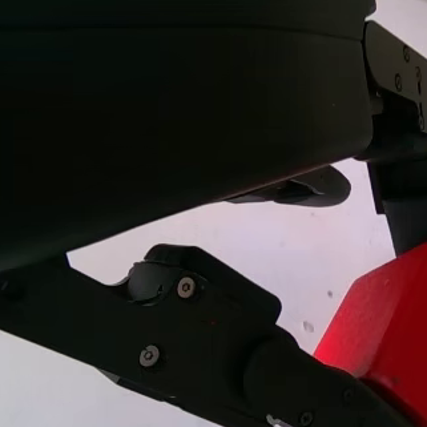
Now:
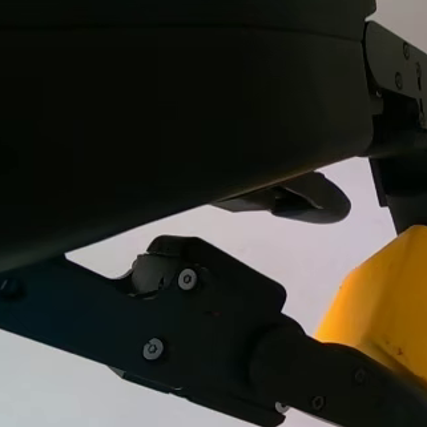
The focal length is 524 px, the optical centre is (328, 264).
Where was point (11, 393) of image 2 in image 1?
out of view
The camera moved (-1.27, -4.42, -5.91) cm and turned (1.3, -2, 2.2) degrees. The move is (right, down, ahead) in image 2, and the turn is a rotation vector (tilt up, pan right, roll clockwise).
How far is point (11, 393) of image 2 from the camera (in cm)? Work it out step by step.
Same point in image 1: out of view, so can't triangulate
Depth ~ 23.2 cm
